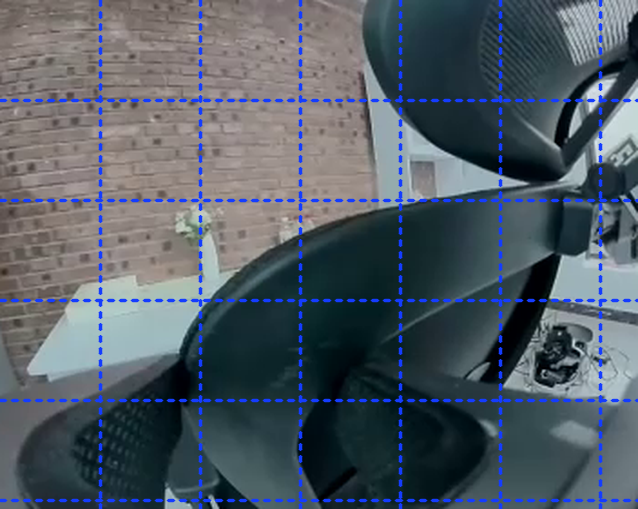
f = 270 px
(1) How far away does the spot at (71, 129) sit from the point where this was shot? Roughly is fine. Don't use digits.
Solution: Seventy-seven centimetres
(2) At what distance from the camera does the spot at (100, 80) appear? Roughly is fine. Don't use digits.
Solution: Seventy-nine centimetres
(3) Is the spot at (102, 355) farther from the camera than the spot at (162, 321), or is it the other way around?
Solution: The spot at (162, 321)
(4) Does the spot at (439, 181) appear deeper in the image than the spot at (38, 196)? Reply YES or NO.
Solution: YES
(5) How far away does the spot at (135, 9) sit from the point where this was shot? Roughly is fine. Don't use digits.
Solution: Eighty centimetres
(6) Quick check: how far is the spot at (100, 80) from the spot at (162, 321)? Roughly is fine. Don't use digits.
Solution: One hundred five centimetres
